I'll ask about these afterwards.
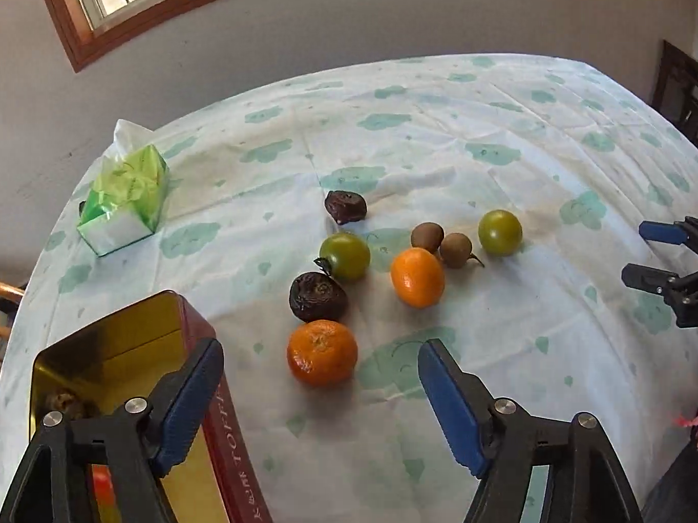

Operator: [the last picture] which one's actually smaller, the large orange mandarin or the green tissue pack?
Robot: the large orange mandarin
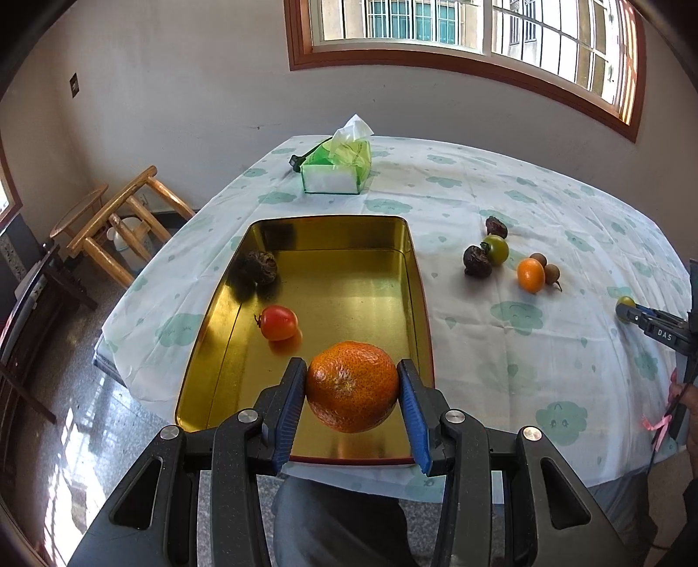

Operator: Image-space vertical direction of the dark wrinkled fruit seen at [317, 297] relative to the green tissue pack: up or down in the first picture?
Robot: down
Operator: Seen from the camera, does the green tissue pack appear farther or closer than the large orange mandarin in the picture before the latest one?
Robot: farther
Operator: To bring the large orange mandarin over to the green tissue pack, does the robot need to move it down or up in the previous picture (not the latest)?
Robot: up
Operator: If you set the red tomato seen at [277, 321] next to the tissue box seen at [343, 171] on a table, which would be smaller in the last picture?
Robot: the red tomato
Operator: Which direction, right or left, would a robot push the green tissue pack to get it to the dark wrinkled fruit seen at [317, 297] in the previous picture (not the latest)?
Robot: right
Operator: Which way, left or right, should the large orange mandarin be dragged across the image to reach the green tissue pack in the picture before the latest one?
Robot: left
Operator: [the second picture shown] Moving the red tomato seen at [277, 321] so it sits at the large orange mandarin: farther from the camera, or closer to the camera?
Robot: closer
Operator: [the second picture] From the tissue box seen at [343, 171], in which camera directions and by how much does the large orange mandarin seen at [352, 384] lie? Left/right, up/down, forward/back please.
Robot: 1.2 cm right, 22.6 cm down and 28.7 cm back
